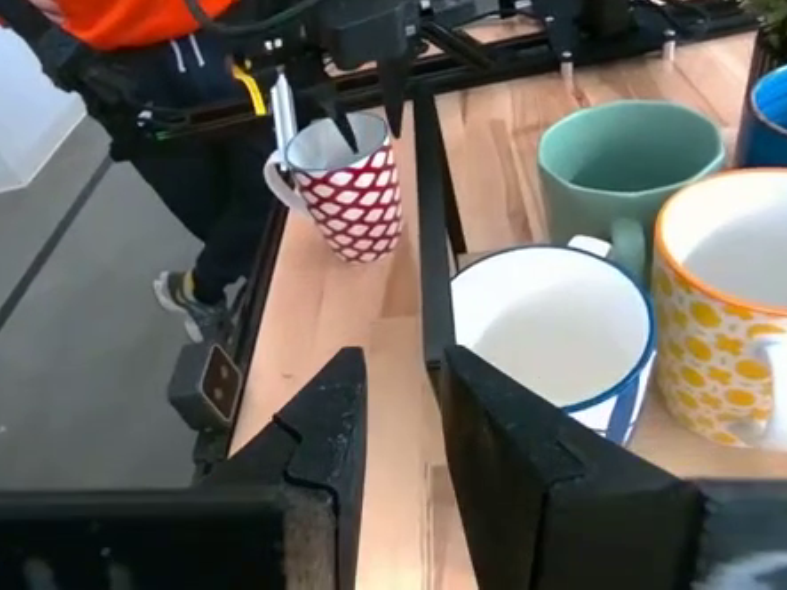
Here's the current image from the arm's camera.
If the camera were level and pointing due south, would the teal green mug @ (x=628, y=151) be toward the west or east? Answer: west
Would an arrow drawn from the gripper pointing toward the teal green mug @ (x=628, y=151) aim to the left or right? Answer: right
